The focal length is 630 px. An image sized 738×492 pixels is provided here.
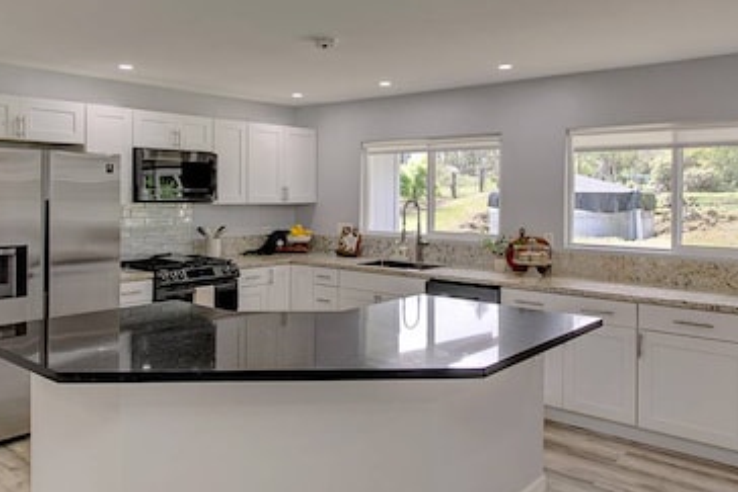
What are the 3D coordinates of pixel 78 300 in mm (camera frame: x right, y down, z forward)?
(-1861, 341, 4072)

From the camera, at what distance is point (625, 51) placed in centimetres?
389

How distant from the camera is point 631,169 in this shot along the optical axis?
14.8 feet

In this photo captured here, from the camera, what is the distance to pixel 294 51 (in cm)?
392

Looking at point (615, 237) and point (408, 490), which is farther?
point (615, 237)

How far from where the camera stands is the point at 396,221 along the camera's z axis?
5.90m

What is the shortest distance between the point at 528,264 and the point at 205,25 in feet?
8.96

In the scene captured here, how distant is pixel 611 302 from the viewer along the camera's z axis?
394 cm

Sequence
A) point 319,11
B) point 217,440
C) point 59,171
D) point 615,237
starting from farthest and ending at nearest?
point 615,237, point 59,171, point 319,11, point 217,440

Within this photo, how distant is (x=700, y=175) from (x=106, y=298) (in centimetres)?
400

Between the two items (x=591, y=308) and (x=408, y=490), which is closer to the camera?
(x=408, y=490)

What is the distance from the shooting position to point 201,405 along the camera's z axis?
232cm

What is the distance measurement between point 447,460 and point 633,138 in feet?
9.69

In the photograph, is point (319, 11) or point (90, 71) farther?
point (90, 71)

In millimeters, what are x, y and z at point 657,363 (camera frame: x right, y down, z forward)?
(1684, 674, 3820)

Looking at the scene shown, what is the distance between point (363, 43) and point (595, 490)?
271cm

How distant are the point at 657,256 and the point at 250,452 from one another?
315 centimetres

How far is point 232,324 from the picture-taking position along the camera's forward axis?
8.97 ft

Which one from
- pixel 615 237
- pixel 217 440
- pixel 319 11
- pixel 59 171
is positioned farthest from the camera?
pixel 615 237

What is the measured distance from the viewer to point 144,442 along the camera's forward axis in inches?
91.8

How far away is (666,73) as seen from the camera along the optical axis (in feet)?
13.8

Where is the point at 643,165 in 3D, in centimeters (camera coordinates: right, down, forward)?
(192, -58, 445)

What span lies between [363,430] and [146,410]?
78 cm
